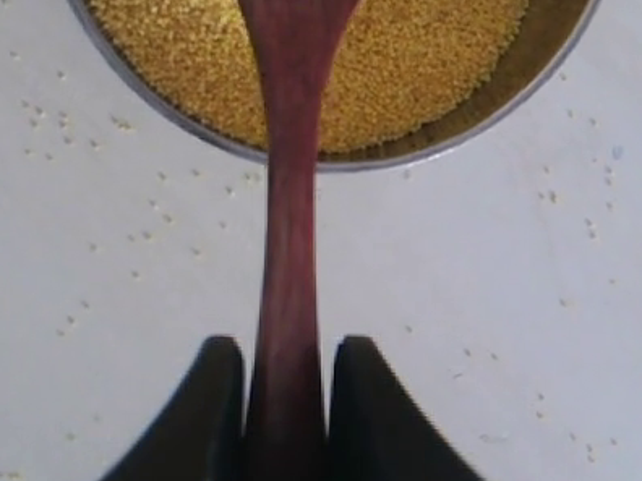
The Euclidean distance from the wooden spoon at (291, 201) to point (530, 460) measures 0.209 m.
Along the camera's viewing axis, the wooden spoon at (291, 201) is 0.114 m out.
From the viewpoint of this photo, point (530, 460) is 0.290 m away.
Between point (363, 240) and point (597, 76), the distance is 0.096 m.
